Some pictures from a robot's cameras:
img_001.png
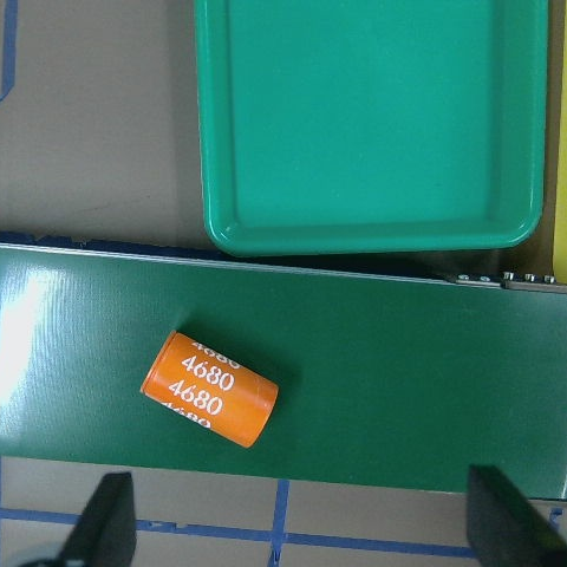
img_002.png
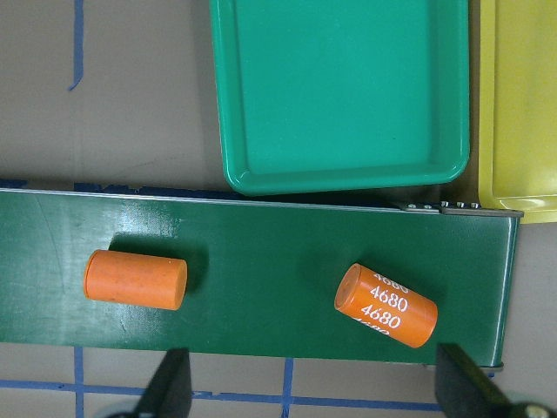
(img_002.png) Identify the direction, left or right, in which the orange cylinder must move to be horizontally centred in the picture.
left
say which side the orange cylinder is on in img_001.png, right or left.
left
